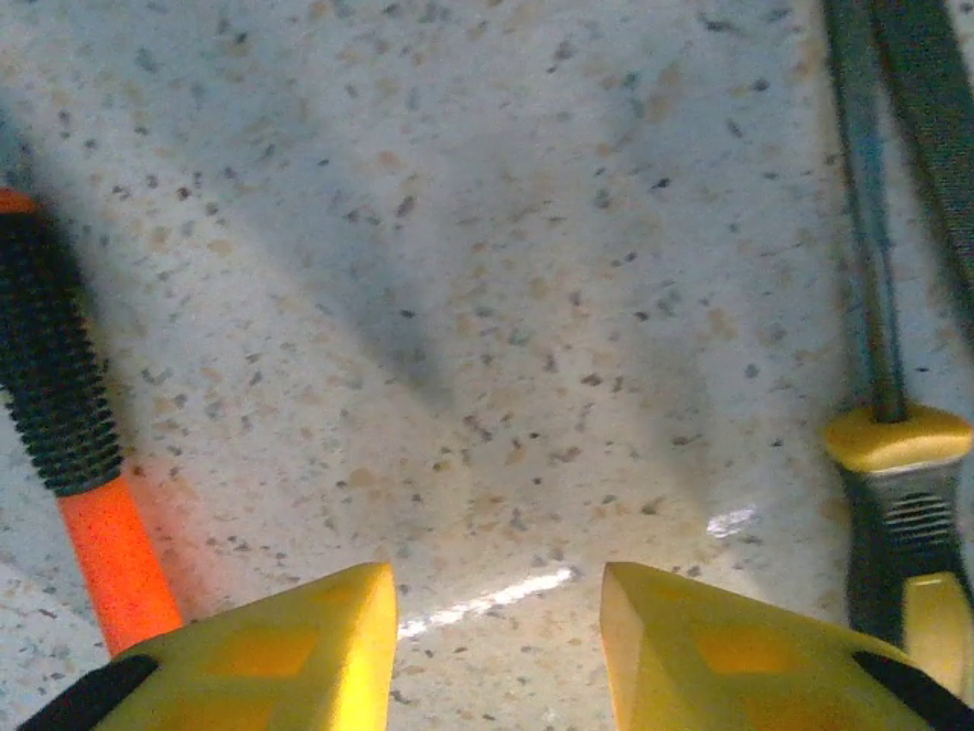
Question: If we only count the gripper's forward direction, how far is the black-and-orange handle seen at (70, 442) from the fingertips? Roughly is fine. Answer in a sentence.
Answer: The approach depth from the fingertips to the black-and-orange handle seen at (70, 442) is about 9mm.

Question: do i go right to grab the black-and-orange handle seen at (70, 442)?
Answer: no

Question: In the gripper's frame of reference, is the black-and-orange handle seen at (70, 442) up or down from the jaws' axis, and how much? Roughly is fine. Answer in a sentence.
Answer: Seen from the wrist camera, the black-and-orange handle seen at (70, 442) sits off the gripper axis vertically, at 22mm up.

